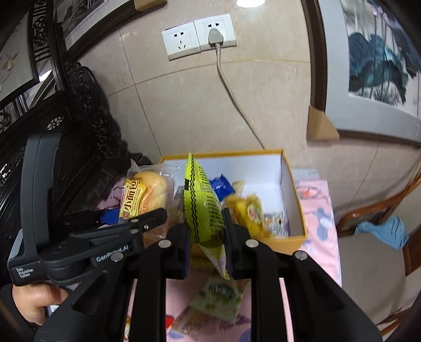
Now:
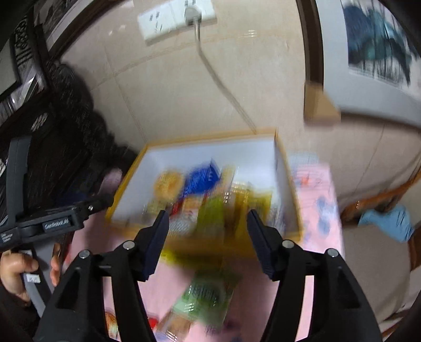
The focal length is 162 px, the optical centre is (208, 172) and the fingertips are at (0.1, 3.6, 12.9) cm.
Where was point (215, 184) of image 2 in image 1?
[228, 193]
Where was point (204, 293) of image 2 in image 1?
[219, 290]
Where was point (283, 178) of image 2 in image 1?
[288, 191]
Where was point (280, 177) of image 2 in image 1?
[285, 189]
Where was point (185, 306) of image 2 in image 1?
[202, 302]
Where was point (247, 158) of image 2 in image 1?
[256, 171]
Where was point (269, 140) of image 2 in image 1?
[277, 156]
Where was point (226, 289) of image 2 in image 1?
[238, 286]
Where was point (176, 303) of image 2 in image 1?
[194, 300]
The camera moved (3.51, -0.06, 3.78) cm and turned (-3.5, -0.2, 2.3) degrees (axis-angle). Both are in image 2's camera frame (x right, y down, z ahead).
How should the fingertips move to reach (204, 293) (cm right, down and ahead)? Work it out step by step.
Same point in image 1: (219, 290)
Lens distortion: too large to triangulate
Estimated depth: about 21.2 cm
Right of the camera: about -0.8 cm
Down from the camera: about 20.0 cm
Offset = (right, down, depth) - fingertips = (-0.8, 20.0, 21.2) - (0.1, 3.6, 12.9) = (-0.9, 16.4, 8.3) cm
Between the fingers? no
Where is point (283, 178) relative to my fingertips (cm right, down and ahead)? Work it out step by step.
Same point in image 1: (288, 191)
Lens distortion: small
With the camera's turn undone = (288, 191) rotated by (3.5, 0.2, -2.3) degrees = (289, 178)
Disparity in x = 289 - 283 = 6 px, too small to triangulate
Estimated depth: about 28.9 cm
Right of the camera: about 14.4 cm
Down from the camera: about 1.2 cm
Offset = (right, down, depth) - fingertips = (14.4, 1.2, 28.9) - (0.1, 3.6, 12.9) = (14.3, -2.4, 16.0) cm
Between the fingers? no
